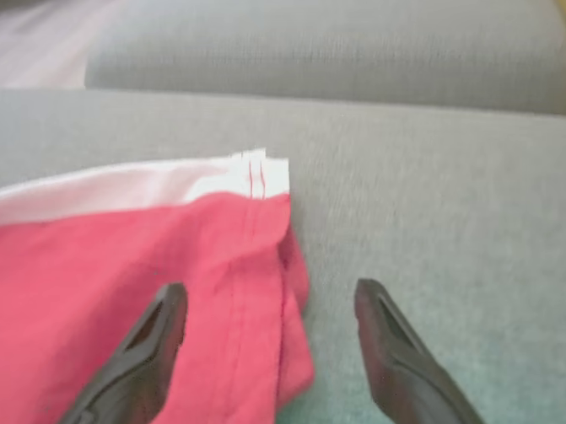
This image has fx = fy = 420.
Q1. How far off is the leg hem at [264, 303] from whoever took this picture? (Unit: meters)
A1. 0.129 m.

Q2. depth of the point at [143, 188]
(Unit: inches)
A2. 7.3 in.

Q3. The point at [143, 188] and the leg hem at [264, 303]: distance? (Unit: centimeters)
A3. 8.9 cm.

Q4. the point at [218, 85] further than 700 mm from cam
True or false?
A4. False.

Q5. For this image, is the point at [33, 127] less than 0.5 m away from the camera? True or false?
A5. True.

